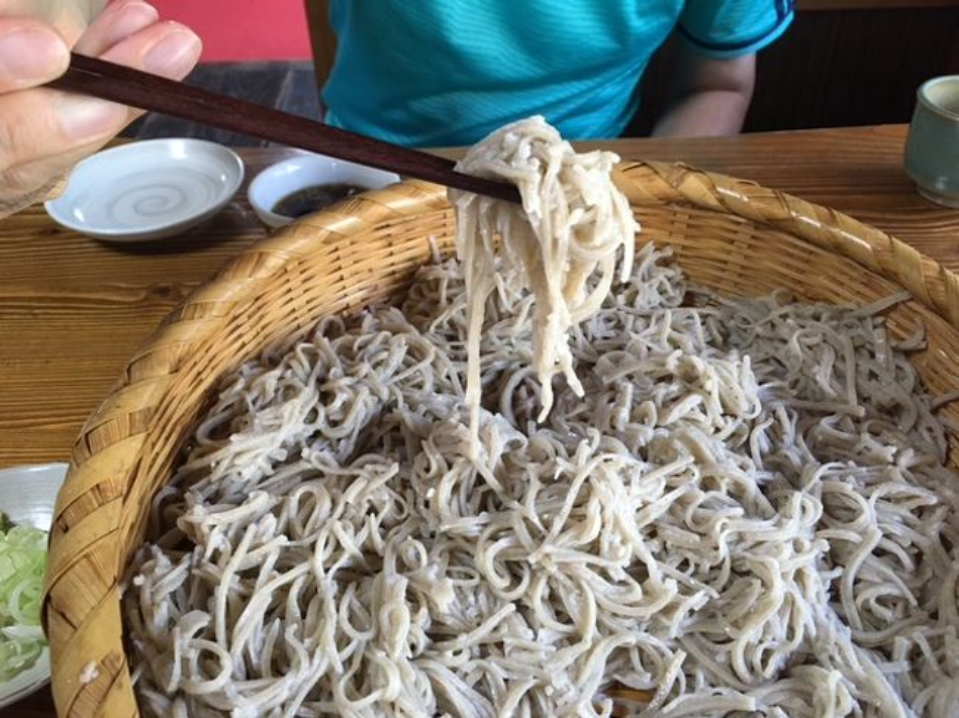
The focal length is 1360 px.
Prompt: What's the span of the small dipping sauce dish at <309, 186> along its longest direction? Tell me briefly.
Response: Approximately 8.9 centimetres.

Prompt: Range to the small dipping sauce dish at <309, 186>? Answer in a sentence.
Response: That's 80.6 centimetres.

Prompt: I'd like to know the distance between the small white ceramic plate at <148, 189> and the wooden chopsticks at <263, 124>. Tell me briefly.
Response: Roughly 31.3 centimetres.

